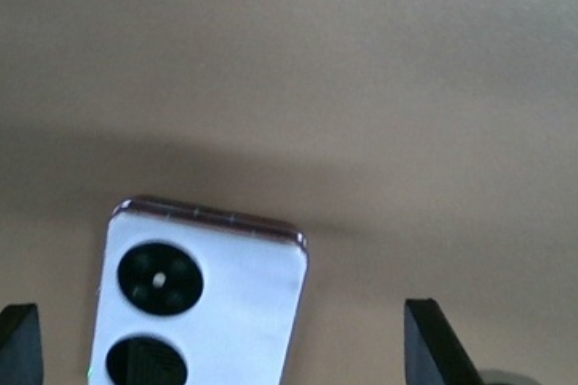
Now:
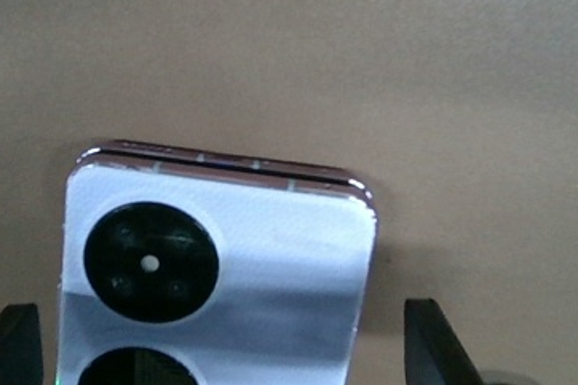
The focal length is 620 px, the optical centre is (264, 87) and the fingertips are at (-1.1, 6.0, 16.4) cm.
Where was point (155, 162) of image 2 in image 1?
[166, 213]
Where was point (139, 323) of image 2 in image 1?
[150, 317]
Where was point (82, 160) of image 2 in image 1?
[118, 210]
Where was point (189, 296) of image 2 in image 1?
[183, 302]
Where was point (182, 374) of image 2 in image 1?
[176, 352]
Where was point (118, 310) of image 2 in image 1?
[137, 308]
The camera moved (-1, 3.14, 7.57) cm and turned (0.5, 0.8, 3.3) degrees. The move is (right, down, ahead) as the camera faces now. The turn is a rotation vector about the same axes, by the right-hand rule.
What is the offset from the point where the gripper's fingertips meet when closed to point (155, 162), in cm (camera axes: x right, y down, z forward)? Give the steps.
Match in image 1: (166, 213)
Lens distortion: small
Corrected for the turn = (166, 213) rotated by (-0.5, -0.8, -3.3) degrees = (165, 225)
Parallax in y = 225 - 162 = 63 px
Pixels from centre = 225 - 87 = 138 px
Depth = (focal length · move down - pixels from centre · move ahead) / parallax = (620 · 3.14 - 138 · 7.57) / 63 = (1946.8 - 1044.66) / 63 = 902.14 / 63 = 14.3 cm
Right of the camera = (x - centre x) · depth / focal length = (155 - 264) · 14.3 / 620 = -2.5 cm
Down from the camera = (y - centre y) · depth / focal length = (162 - 87) · 14.3 / 620 = 1.7 cm
Offset = (right, down, depth) - fingertips = (-2.5, 1.7, 14.3) - (-1.1, 6.0, 16.4) = (-1.4, -4.3, -2.1) cm
Between the fingers? no
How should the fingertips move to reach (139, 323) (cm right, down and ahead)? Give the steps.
Match in image 1: (150, 317)
Lens distortion: small
Corrected for the turn = (150, 317) rotated by (-0.5, -0.8, -3.3) degrees = (154, 330)
Parallax in x = 154 - 139 = 15 px
Pixels from centre = 154 - 264 = -110 px
Depth = (focal length · move right - pixels from centre · move ahead) / parallax = (620 · (-1) - (-110) · 7.57) / 15 = (-620 - (-832.7)) / 15 = 212.7 / 15 = 14.2 cm
Right of the camera = (x - centre x) · depth / focal length = (139 - 264) · 14.2 / 620 = -2.9 cm
Down from the camera = (y - centre y) · depth / focal length = (323 - 87) · 14.2 / 620 = 5.4 cm
Offset = (right, down, depth) - fingertips = (-2.9, 5.4, 14.2) - (-1.1, 6.0, 16.4) = (-1.8, -0.6, -2.2) cm
Between the fingers? yes
